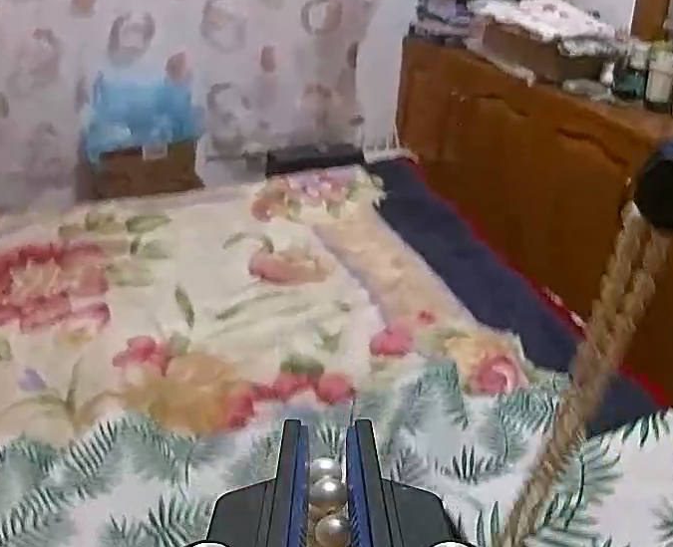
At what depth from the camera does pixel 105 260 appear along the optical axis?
3.612ft

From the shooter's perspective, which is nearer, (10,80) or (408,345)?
(408,345)

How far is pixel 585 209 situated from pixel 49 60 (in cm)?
165.2

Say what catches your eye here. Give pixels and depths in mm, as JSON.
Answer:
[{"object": "bedspread", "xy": [151, 307], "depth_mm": 1000}]

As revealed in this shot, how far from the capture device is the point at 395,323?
1005 mm

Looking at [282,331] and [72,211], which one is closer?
[282,331]

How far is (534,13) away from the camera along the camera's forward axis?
5.476 ft

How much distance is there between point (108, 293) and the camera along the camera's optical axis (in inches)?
40.09

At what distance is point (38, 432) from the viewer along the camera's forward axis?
0.71m

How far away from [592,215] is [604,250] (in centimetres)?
9.9

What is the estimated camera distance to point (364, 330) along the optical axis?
38.47 inches

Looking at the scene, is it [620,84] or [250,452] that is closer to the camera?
[250,452]

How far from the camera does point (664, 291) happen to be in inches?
53.33

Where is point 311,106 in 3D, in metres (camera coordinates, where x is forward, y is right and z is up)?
(2.121, -0.087, 0.594)

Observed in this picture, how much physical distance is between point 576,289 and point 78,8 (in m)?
1.71

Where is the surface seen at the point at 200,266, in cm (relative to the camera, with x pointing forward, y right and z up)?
(112.4, -25.2, 1.3)

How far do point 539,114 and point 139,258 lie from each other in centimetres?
118.1

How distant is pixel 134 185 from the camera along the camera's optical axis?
1.75 metres
